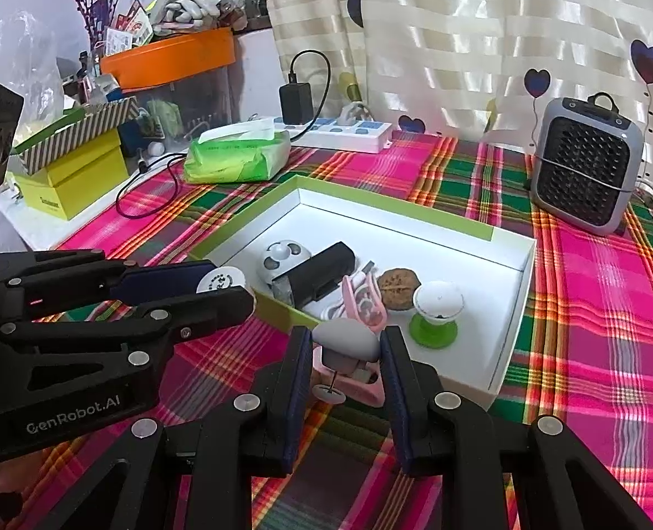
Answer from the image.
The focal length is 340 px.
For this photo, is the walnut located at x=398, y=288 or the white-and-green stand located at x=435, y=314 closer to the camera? the white-and-green stand
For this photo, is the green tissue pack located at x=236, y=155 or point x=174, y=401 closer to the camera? point x=174, y=401
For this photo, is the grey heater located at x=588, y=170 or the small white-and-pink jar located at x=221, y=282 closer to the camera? the small white-and-pink jar
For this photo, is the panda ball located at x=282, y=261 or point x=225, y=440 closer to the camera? point x=225, y=440
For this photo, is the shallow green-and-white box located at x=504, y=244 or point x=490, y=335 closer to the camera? point x=490, y=335
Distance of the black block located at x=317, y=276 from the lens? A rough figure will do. roughly 0.24 meters
